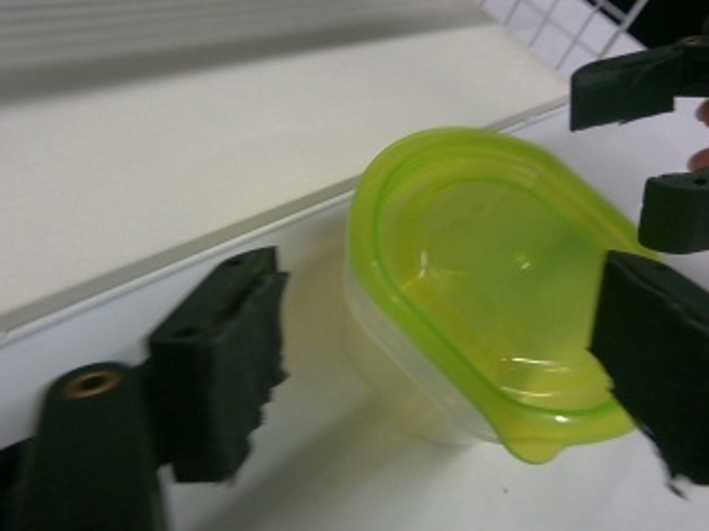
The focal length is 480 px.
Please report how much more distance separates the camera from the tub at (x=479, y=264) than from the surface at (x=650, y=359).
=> 6.7 cm
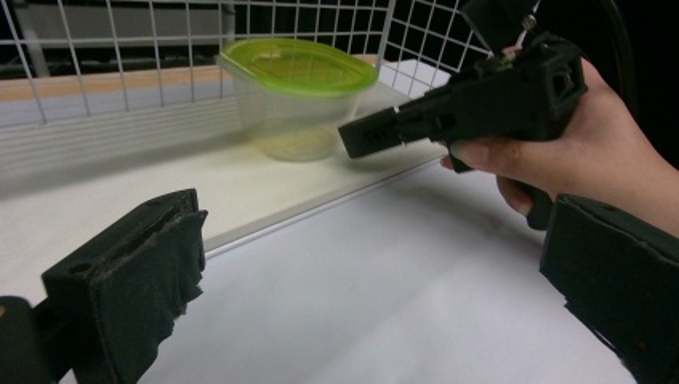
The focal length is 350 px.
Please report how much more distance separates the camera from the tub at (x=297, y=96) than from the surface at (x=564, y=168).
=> 3.2 cm
